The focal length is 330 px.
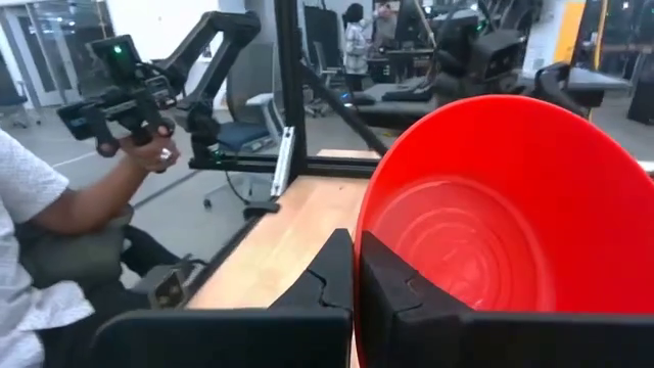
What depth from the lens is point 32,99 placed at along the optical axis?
4082mm

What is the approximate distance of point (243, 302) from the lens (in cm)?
38.3

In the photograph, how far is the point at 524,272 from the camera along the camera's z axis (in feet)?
0.483

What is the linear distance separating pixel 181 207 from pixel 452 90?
8.004ft

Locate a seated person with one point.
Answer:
[61, 225]

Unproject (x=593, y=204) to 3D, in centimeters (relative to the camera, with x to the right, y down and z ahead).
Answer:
(11.3, 0.8, 13.7)

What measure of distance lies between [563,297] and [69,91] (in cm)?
545.8

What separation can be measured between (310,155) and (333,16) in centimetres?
391.4

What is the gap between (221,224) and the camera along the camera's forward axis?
89.03 inches

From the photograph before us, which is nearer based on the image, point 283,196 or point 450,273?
point 450,273

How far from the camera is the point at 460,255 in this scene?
0.478ft

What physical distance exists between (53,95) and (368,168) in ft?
16.711

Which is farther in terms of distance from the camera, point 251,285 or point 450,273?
point 251,285

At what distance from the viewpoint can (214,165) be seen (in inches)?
31.54

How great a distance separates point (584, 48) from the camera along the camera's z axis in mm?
986

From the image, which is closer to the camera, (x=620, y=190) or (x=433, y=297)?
(x=433, y=297)

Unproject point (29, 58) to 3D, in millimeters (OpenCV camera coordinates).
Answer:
(-3591, -1545, 3994)

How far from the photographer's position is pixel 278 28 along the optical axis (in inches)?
24.28
